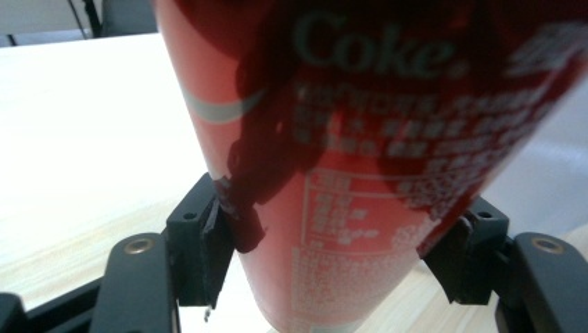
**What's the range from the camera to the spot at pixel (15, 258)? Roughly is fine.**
19cm

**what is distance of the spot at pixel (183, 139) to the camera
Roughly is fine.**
30cm

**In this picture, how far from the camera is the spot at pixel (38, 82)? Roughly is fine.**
32cm

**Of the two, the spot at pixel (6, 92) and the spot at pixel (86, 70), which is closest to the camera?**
the spot at pixel (6, 92)

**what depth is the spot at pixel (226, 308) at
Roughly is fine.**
19cm

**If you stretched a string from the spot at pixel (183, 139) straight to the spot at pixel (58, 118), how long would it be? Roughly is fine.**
12cm

